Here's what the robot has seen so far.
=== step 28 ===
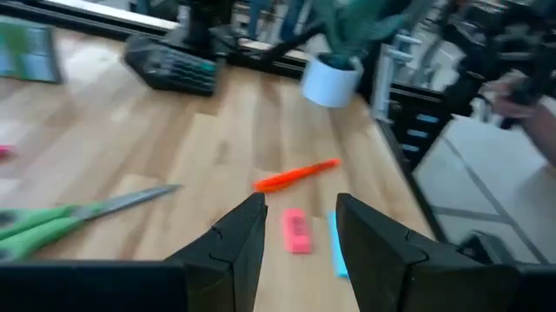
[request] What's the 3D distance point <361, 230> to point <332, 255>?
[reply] 21.9 cm
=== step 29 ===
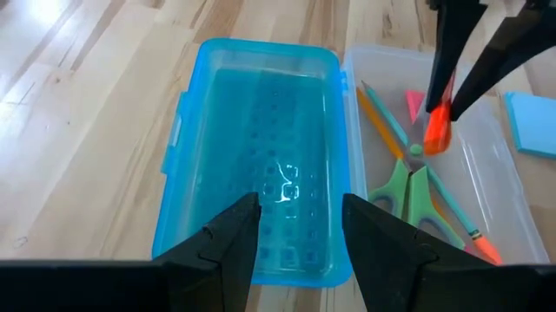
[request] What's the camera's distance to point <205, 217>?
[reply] 22.7 cm
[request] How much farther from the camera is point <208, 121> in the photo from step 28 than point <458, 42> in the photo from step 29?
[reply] 23.8 cm
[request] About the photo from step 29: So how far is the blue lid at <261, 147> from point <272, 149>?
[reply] 1.0 cm
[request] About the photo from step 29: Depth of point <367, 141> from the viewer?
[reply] 27.5 cm
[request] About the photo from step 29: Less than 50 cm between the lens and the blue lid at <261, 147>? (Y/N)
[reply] Y
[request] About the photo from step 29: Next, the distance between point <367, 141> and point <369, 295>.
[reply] 20.9 cm
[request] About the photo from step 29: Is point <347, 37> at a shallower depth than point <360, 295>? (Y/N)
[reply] N
